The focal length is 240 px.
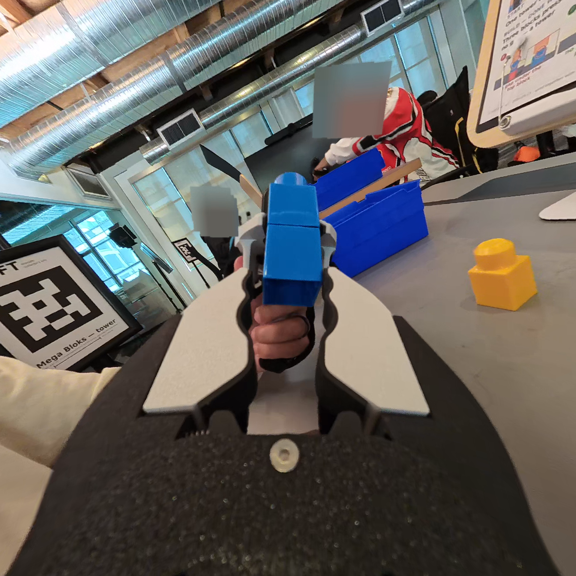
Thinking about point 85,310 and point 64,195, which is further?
point 64,195

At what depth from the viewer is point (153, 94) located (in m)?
2.763

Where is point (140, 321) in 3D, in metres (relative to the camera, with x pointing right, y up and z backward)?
(-2.741, -0.626, -4.483)

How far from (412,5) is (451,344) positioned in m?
5.967

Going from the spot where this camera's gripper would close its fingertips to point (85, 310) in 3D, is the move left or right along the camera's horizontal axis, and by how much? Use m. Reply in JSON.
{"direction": "left", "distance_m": 0.504}

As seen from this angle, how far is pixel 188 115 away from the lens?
12.366ft

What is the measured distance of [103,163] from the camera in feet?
13.419

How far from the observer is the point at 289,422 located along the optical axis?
0.223 meters

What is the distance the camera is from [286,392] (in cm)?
26.2

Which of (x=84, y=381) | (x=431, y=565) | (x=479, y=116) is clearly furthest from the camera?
(x=84, y=381)

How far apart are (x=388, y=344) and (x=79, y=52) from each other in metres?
3.259

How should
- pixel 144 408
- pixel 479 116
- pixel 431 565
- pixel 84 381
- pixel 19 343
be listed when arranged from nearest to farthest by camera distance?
pixel 431 565
pixel 144 408
pixel 479 116
pixel 84 381
pixel 19 343

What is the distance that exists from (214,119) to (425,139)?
152.24 inches

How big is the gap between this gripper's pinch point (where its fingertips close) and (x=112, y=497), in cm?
11.5

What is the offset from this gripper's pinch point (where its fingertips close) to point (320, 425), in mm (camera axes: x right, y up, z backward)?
(28, -125, -59)

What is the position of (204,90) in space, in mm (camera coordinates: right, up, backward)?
(-1279, 3034, -3711)

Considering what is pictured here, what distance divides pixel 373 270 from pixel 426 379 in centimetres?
39.2

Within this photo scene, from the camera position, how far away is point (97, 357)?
59.2cm

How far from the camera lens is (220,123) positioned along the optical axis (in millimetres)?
4287

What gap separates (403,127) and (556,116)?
1.010 m

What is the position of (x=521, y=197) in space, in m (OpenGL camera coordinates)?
(0.385, 0.148, -0.398)

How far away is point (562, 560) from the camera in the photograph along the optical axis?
0.313 feet

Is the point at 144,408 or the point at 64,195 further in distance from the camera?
the point at 64,195

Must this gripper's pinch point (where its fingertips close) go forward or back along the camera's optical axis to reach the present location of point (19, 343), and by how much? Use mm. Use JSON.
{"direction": "forward", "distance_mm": 359}

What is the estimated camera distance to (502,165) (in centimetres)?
249.5
